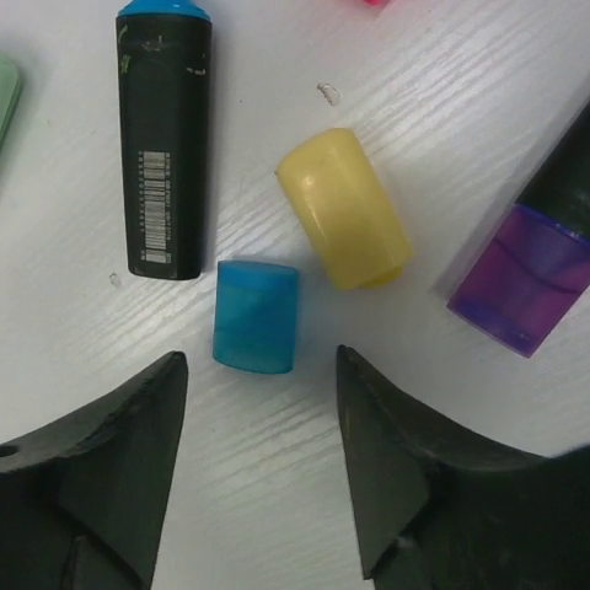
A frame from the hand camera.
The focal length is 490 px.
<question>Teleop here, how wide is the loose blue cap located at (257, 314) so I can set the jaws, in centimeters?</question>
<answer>Around 2.4 centimeters</answer>
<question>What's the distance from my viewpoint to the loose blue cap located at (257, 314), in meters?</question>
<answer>Around 0.141 meters</answer>
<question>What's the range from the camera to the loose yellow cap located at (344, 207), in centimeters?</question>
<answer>Around 12.7 centimeters</answer>
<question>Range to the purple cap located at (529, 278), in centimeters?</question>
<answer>Around 11.9 centimeters</answer>
